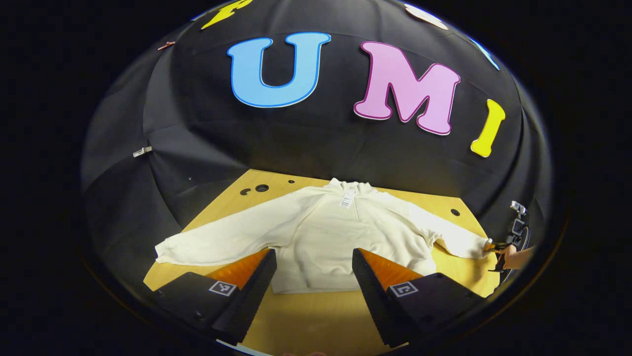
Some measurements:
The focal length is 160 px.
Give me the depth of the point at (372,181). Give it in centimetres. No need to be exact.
62
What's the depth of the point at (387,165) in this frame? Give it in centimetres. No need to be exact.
55
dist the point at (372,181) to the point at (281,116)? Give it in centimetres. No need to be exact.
45
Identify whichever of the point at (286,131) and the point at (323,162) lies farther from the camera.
point at (323,162)
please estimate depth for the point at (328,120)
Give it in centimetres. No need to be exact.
46
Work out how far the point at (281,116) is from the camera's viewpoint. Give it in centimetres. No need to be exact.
47
